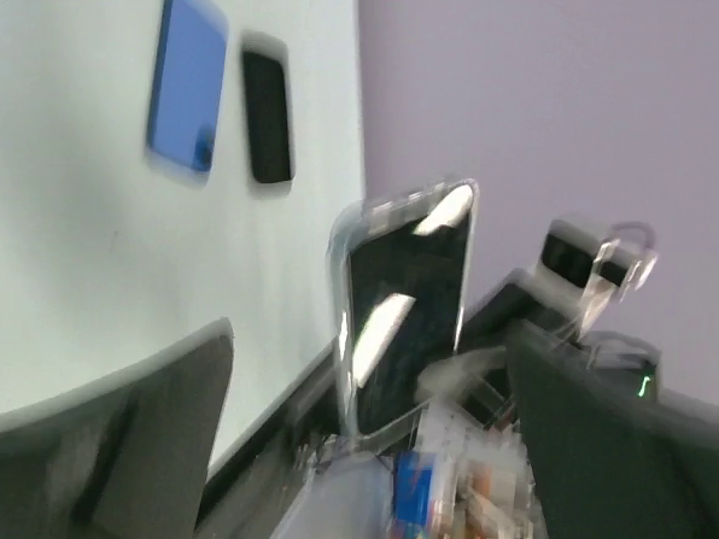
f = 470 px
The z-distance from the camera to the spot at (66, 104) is 303 millimeters.
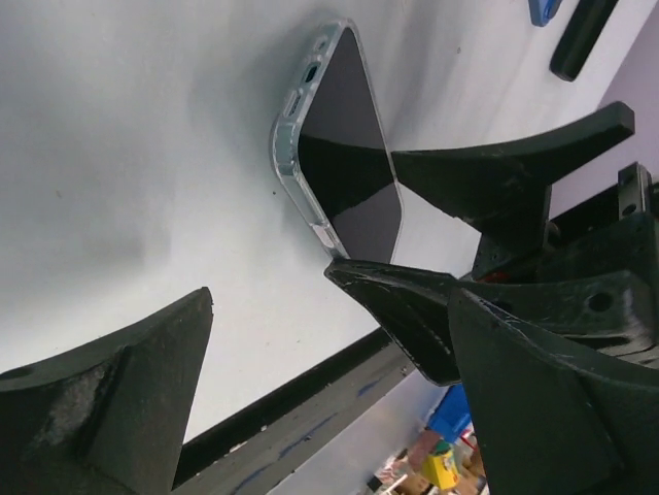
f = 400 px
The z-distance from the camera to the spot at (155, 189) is 140 millimeters.
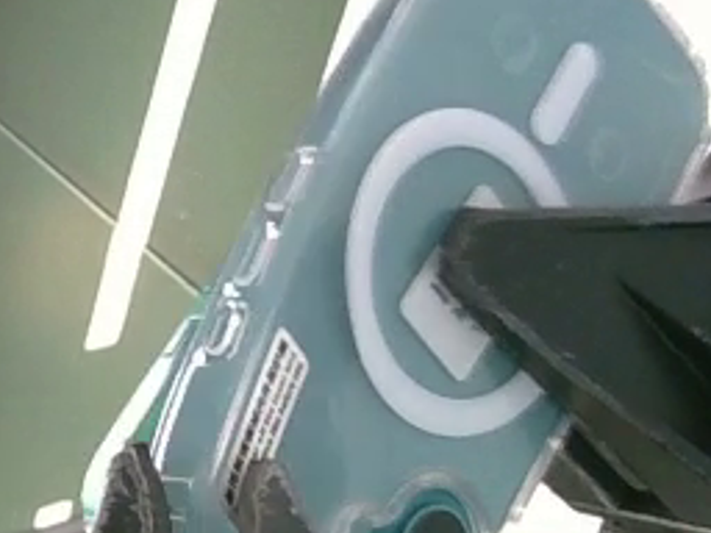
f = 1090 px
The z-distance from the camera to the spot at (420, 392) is 191 millimeters.
